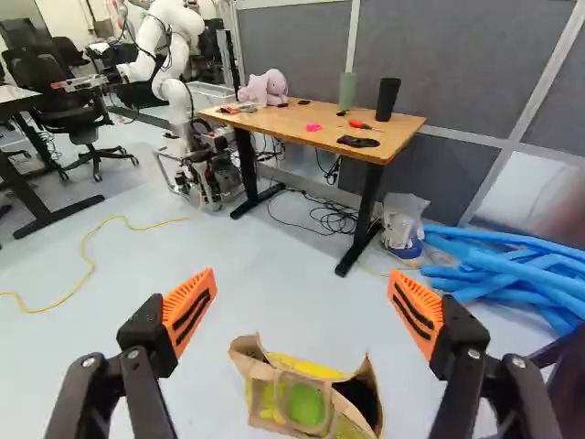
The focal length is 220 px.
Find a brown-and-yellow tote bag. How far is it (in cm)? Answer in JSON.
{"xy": [306, 406], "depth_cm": 66.9}
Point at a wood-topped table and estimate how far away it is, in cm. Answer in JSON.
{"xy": [284, 128], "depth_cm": 95.1}
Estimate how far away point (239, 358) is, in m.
0.65
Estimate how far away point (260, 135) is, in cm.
152.1
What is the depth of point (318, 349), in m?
0.93
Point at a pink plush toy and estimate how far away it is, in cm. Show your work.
Position in the image: (266, 89)
Opposite edges: (239, 90), (288, 86)
Size in the image = √((288 - 239)² + (90 - 86)²) = 49 px
Real size ≈ 26.1 cm
Distance from the camera = focal length · real size / size in the image = 220 · 26.1 / 49 = 117.2 cm
